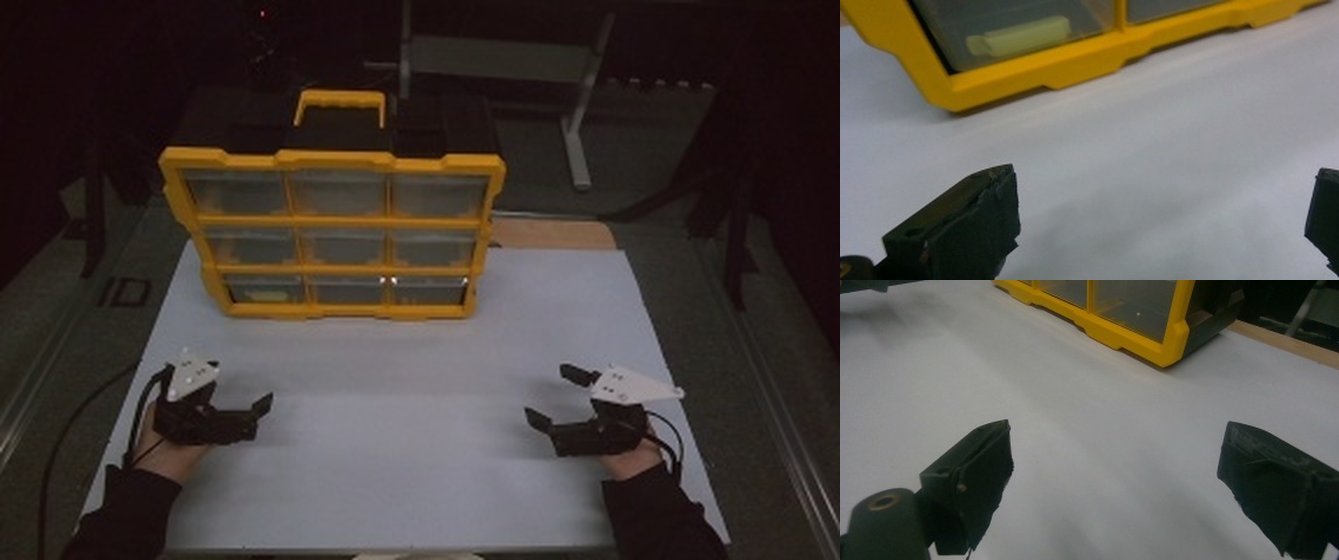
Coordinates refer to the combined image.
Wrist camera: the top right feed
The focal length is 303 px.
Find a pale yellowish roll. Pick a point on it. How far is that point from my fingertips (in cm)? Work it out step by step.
Where the fingertips would meet: at (1161, 184), depth ~ 11.2 cm
Pale yellowish roll: at (1019, 36), depth ~ 18.8 cm
Forward = object depth - fingertip depth = 18.8 - 11.2 = 7.6 cm
Right of the fingertips ~ -8.2 cm
Down from the fingertips ~ -8.8 cm
Straight-line distance = sqrt(forward**2 + right**2 + down**2) = sqrt(7.6**2 + (-8.2)**2 + (-8.8)**2) = 14.2 cm
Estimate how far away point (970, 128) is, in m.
0.19
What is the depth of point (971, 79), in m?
0.18
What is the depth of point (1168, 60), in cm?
23.9
